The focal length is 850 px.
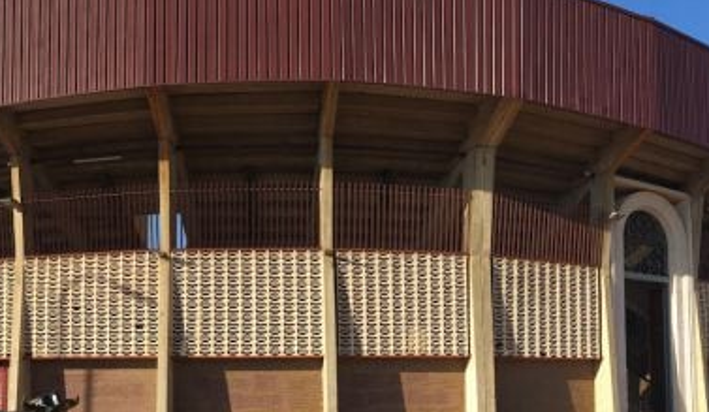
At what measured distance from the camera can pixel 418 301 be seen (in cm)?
2020

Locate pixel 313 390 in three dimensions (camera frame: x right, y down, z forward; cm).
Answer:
(-96, 423, 1935)

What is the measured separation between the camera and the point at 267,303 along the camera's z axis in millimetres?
19308

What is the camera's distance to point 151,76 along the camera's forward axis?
1894cm

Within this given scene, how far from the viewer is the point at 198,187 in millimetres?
21892

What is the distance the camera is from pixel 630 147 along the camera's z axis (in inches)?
911

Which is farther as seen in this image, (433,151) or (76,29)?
(433,151)

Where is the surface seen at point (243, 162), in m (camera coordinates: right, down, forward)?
(-3.13, -1.22, 23.69)

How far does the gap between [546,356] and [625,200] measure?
19.2ft

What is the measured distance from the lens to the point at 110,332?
19333 millimetres

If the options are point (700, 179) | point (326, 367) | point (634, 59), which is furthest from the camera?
point (700, 179)

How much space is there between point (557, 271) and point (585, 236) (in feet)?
5.46

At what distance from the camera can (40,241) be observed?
20.8 meters

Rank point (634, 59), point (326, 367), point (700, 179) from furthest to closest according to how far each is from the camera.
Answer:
point (700, 179) > point (634, 59) > point (326, 367)

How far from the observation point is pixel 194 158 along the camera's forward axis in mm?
23297

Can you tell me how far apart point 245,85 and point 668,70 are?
459 inches

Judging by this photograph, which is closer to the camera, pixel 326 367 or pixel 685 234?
pixel 326 367

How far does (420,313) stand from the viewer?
20176 millimetres

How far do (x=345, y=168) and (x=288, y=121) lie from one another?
3.12 meters

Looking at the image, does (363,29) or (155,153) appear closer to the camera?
(363,29)

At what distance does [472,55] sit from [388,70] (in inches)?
84.2

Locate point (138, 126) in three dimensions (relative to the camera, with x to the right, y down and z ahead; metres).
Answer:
(-5.58, -2.04, 21.56)

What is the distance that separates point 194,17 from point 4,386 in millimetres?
10319
